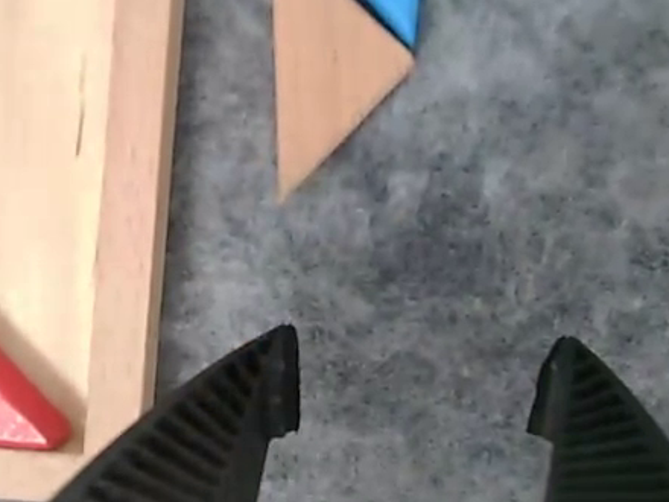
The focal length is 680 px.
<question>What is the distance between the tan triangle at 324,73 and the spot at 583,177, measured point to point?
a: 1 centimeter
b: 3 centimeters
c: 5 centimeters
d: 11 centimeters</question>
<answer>c</answer>
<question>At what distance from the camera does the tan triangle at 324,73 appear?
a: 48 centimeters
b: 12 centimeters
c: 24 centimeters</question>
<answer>b</answer>
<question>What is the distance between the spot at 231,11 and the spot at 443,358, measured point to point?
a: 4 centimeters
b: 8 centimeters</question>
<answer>b</answer>
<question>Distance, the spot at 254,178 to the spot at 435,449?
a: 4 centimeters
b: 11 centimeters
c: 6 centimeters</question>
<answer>c</answer>
